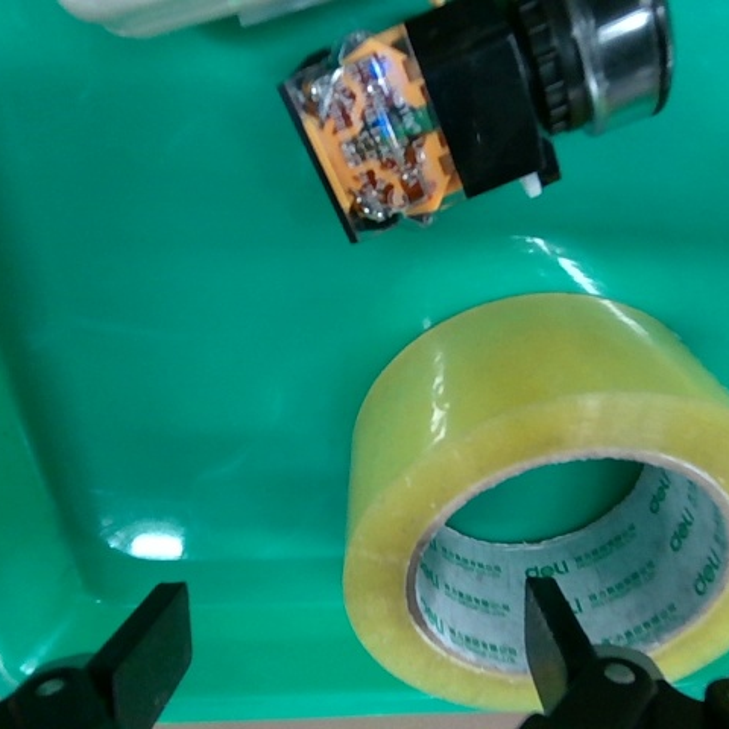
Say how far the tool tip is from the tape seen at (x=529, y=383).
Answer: About 8 centimetres.
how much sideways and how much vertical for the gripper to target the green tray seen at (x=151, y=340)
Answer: Left: 5 centimetres; up: 7 centimetres.
